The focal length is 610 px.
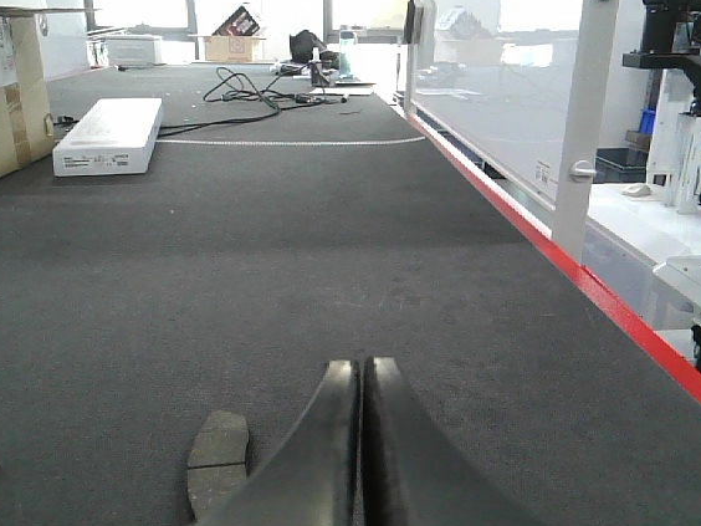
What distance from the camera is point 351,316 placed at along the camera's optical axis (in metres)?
0.559

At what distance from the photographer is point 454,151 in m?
1.221

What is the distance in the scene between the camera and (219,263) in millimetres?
676

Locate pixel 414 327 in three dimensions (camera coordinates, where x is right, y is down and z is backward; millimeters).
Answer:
(56, 57, -540)

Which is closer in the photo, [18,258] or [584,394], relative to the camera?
[584,394]

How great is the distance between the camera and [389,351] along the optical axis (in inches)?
19.77

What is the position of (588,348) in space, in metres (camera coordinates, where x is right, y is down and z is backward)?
(0.196, 0.071, -0.507)

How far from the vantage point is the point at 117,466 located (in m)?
0.373

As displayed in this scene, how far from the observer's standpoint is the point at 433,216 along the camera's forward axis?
838 millimetres

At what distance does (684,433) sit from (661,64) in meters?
1.063

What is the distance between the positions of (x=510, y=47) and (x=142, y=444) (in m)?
0.827

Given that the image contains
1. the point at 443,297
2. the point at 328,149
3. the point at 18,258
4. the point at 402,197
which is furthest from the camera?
the point at 328,149

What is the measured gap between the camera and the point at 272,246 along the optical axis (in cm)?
72.2

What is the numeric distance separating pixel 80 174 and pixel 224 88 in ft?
4.045

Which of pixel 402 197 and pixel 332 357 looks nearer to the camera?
pixel 332 357

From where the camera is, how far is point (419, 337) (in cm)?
52.1

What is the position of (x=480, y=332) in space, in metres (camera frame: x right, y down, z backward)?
(0.112, 0.060, -0.531)

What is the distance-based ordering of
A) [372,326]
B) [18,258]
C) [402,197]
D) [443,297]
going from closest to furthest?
1. [372,326]
2. [443,297]
3. [18,258]
4. [402,197]

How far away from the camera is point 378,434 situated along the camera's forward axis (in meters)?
0.098

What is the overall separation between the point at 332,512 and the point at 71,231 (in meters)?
0.771

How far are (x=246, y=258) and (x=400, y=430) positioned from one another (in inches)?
23.86

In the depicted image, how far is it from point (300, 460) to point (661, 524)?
32.4 centimetres

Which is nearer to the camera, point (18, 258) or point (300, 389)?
point (300, 389)
